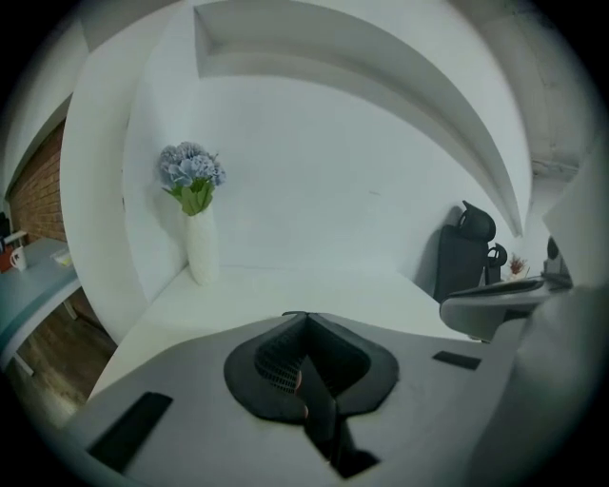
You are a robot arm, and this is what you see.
Could you estimate how far the spot at (x=202, y=172) is from the camera?
About 0.207 m

Looking at this photo, what's the depth of the spot at (x=237, y=149)?
About 0.311 m

Report the depth value at the spot at (x=177, y=263).
About 0.315 m

What's the camera's distance to the spot at (x=190, y=295)?
About 0.266 m

